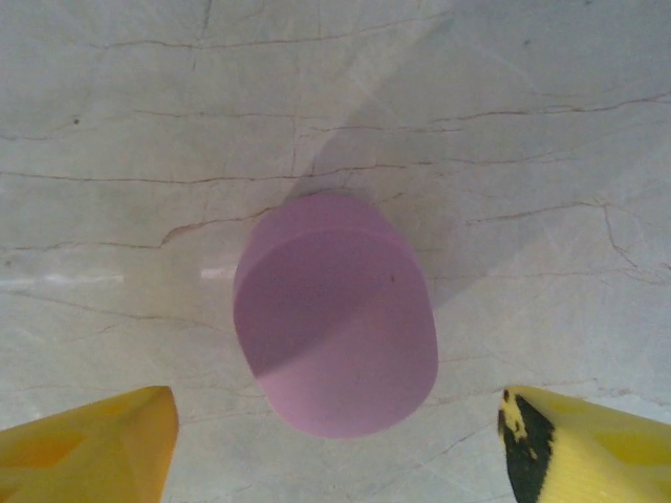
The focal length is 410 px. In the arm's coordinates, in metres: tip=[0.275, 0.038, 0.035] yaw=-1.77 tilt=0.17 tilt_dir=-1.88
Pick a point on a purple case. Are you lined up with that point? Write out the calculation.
Purple case: pixel (336, 325)
Spot straight below the gripper: (336, 404)
Gap right in the image ~ -0.001 m
Gap up in the image ~ 0.023 m
Image right, in the arm's axes = (cos(yaw), sin(yaw)) = (cos(-1.77), sin(-1.77)) = (-0.198, -0.980)
Image up, in the arm's axes = (-sin(yaw), cos(yaw)) = (0.980, -0.198)
Move = gap right * image right + gap up * image up = -0.001 * (-0.198, -0.980) + 0.023 * (0.980, -0.198) = (0.023, -0.004) m
Target = tip + move = (0.275, 0.038) + (0.023, -0.004) = (0.298, 0.034) m
Distance to move = sqrt(0.023**2 + (-0.004)**2) = 0.023 m
Lined up (within 0.02 m)? 0.023 >= 0.02, so no
